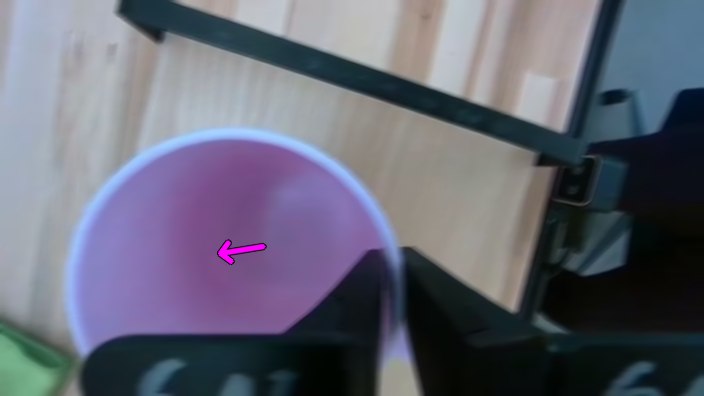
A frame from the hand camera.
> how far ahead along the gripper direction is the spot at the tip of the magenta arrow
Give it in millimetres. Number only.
32
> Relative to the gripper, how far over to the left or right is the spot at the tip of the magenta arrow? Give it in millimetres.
65 to the left
